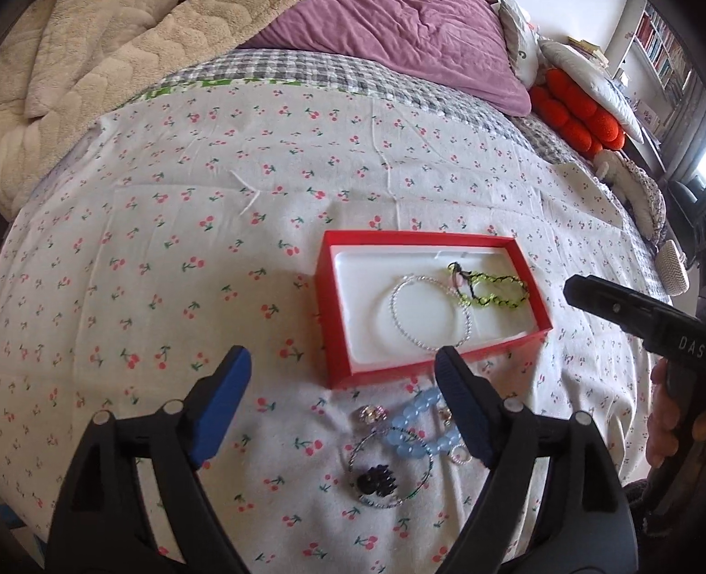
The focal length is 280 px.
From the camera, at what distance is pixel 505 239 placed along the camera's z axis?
22.1 cm

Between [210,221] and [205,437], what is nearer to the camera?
[205,437]

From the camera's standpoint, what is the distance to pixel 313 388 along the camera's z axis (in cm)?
17.0

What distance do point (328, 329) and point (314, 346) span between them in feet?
0.07

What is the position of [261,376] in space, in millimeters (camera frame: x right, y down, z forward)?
(-58, 58, 164)

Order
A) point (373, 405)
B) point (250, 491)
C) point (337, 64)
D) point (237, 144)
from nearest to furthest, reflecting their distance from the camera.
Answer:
1. point (250, 491)
2. point (373, 405)
3. point (237, 144)
4. point (337, 64)

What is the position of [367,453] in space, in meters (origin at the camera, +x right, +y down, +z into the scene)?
(0.011, 0.114, 0.165)

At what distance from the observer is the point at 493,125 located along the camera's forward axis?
425 mm

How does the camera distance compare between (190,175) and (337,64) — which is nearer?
(190,175)

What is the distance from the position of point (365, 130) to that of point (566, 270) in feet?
1.17

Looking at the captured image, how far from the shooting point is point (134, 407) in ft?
0.42

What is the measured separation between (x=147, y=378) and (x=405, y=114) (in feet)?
1.39

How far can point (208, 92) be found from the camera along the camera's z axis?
257 mm

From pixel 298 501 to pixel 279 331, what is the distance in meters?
0.12

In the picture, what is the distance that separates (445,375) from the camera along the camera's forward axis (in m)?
0.10

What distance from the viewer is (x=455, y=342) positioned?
18.0 centimetres

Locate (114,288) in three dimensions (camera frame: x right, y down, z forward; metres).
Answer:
(-0.192, 0.003, 0.162)

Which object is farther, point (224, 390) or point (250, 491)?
point (250, 491)

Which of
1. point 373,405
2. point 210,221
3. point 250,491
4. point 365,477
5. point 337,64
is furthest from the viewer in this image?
point 337,64

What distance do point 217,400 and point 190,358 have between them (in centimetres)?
10.5

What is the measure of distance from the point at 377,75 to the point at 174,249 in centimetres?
42.9

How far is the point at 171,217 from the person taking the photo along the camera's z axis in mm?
200

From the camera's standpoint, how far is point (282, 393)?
16.2 cm
